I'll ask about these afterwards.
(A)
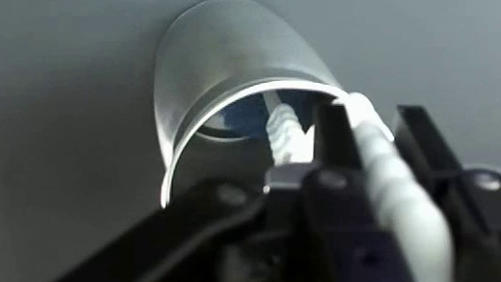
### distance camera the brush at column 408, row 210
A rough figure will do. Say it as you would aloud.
thirteen centimetres

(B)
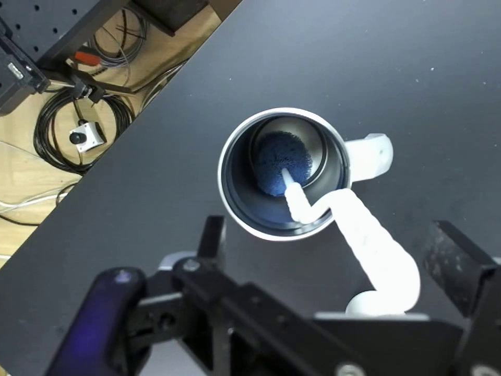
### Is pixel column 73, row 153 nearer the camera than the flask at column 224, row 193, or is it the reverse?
the flask at column 224, row 193

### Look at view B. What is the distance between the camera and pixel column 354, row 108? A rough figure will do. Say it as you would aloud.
forty-five centimetres

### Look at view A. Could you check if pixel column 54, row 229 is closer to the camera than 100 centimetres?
yes

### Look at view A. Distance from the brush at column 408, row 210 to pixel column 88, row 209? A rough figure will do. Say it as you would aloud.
thirty-eight centimetres

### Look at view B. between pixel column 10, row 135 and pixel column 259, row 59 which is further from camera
pixel column 10, row 135

